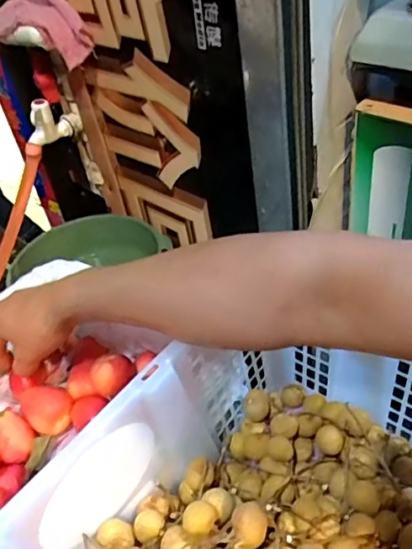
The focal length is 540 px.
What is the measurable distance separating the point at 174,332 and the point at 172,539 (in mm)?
151

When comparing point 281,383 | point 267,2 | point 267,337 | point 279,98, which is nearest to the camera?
point 267,337

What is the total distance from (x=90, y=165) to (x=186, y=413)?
560 millimetres

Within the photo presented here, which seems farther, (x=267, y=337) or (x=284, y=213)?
(x=284, y=213)

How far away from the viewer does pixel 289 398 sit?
1.806 ft

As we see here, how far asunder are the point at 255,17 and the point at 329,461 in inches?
16.05

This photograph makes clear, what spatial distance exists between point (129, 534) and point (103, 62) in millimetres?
566

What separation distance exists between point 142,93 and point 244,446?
454mm

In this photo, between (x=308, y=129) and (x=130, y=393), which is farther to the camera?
(x=308, y=129)

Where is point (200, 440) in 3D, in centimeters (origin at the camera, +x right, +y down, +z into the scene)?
(-0.4, 15.2, 49.5)

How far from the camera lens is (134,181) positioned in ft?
2.729

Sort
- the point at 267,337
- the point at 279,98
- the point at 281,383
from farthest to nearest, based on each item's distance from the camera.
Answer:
1. the point at 281,383
2. the point at 279,98
3. the point at 267,337

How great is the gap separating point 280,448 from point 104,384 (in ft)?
0.565

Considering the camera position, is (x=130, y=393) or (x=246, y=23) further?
(x=246, y=23)

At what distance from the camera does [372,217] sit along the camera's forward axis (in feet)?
2.148

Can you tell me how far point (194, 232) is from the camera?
777 millimetres

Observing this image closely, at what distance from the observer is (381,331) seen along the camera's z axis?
1.094ft

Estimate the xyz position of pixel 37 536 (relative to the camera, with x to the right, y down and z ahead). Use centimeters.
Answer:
(-11.5, 18.1, 38.3)

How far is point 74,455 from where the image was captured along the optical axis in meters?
0.396

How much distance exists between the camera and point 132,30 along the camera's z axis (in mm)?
642

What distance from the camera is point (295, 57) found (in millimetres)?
498

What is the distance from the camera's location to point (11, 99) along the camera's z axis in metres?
0.888

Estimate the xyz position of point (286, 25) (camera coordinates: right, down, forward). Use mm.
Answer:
(73, -222, 472)
